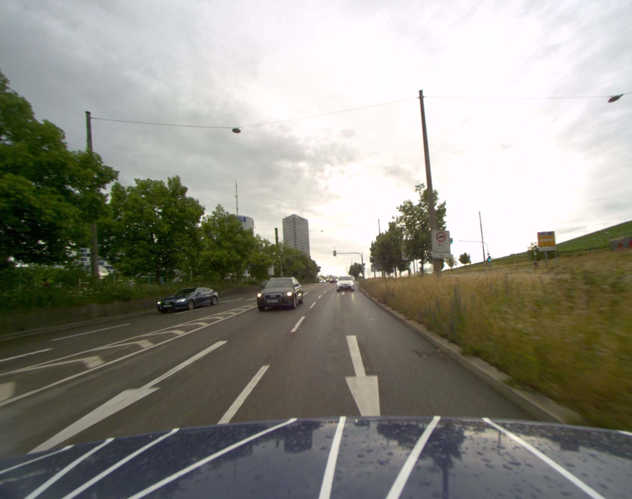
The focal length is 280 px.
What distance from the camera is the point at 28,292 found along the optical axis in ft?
45.3

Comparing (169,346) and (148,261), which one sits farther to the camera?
(148,261)

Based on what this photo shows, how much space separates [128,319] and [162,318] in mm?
3224

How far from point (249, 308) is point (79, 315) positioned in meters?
8.03

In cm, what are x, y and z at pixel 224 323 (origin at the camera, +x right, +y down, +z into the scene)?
(-352, 292, 1114)

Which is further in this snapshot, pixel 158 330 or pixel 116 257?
pixel 116 257

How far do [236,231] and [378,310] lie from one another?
2379 cm

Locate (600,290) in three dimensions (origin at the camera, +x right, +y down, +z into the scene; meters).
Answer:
(5.71, 0.81, 4.95)

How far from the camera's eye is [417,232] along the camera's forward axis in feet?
71.4

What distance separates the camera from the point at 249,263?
139 feet

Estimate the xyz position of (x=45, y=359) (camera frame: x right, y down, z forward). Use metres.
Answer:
(-6.57, 2.73, 7.31)

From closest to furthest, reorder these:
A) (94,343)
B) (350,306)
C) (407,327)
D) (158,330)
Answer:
(407,327) < (94,343) < (158,330) < (350,306)

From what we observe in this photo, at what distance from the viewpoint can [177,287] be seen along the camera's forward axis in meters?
23.6

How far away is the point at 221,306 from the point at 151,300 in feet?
15.0

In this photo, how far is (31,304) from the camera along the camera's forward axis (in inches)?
526

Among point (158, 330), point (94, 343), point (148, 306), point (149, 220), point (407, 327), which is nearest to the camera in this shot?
point (407, 327)

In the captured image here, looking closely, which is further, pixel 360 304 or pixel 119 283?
pixel 119 283

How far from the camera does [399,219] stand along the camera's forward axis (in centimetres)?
2149

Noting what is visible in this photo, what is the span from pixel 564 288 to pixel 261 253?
38124 millimetres

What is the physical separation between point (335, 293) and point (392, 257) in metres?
15.4

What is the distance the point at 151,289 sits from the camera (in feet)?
66.7

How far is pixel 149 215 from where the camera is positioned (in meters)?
21.4

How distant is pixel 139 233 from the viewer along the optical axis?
2155 centimetres
